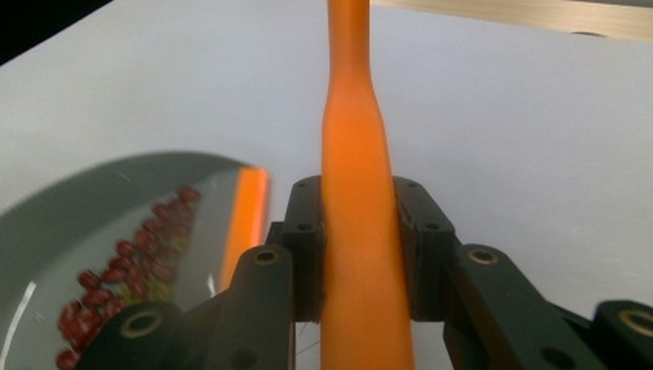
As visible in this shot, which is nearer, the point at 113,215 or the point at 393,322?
the point at 393,322

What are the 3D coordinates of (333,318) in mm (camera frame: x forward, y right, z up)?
(78, 2, -31)

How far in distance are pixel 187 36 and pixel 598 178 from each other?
38.3cm

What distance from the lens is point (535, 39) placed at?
279 mm

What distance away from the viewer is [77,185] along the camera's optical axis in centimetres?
24.0

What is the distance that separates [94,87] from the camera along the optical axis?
1.047ft

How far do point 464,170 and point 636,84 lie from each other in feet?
0.487

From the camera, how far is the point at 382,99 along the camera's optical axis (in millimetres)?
256

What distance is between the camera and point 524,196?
0.623ft

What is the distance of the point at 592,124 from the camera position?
0.216 meters

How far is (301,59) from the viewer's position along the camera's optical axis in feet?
0.996

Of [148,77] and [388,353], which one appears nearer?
[388,353]

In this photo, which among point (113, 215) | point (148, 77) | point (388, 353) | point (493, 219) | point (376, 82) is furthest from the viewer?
point (148, 77)

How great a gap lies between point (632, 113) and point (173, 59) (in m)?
0.379

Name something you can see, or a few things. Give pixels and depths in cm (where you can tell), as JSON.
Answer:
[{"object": "dustpan", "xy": [85, 191], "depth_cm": 23.6}, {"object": "handle", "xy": [354, 191]}]

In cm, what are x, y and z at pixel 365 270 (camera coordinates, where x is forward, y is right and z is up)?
(8.2, 1.0, -2.1)

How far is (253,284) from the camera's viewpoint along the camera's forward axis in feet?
0.206

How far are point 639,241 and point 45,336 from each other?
1.019ft
